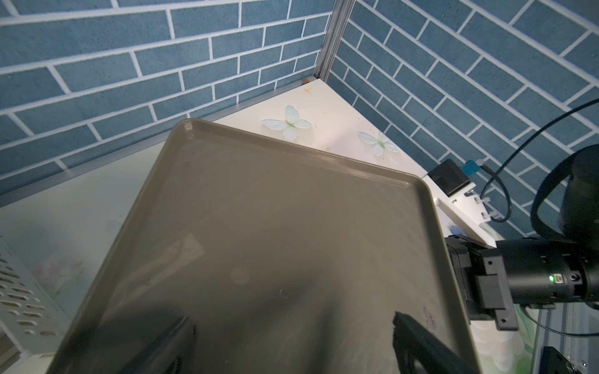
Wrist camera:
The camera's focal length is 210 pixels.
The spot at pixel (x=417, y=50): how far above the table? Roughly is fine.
about 15 cm

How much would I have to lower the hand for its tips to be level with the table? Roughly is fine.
about 22 cm

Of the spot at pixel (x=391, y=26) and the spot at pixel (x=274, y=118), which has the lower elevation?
the spot at pixel (x=274, y=118)

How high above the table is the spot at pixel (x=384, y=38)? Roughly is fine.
about 13 cm

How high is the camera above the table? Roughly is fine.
about 33 cm

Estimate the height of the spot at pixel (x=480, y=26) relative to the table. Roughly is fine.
about 22 cm

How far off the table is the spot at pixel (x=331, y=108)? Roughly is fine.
about 0 cm

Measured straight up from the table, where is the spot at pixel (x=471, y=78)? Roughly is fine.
about 16 cm

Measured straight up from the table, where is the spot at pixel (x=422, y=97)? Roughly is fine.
about 9 cm

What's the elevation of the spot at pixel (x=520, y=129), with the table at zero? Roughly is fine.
about 15 cm

